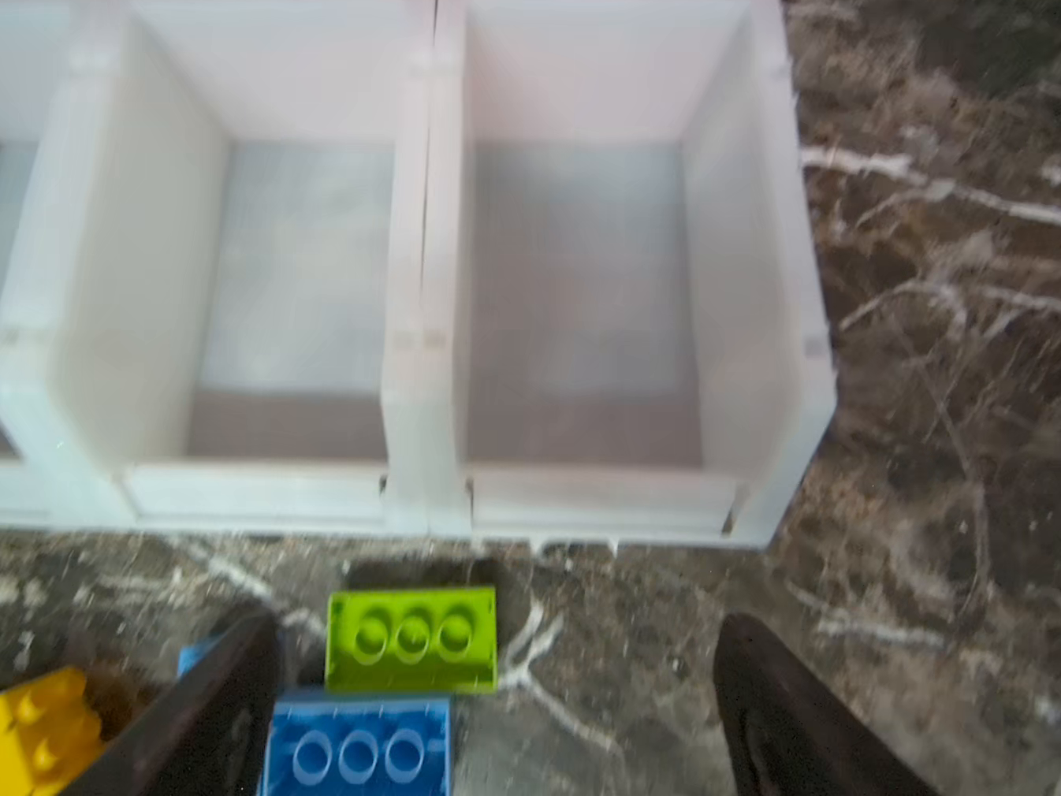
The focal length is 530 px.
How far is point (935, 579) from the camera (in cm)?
21.1
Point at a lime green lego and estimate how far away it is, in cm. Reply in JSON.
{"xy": [411, 640], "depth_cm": 20.4}
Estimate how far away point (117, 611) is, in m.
0.22
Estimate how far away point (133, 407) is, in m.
0.19
